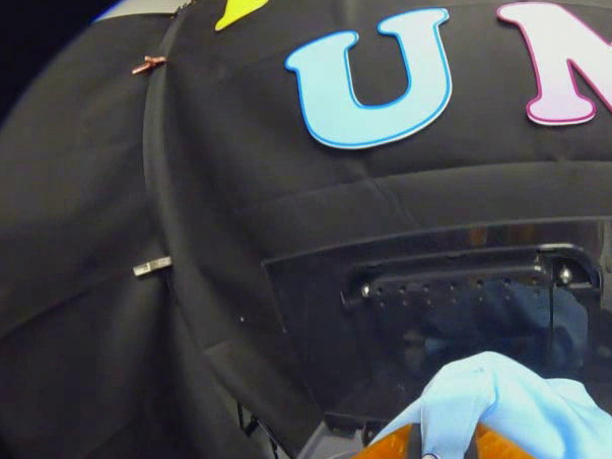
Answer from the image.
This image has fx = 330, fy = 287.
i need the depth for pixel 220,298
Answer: Depth: 34.7 inches.
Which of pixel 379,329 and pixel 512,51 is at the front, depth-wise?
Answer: That's pixel 379,329.
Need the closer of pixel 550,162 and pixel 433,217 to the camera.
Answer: Pixel 550,162, it seems.
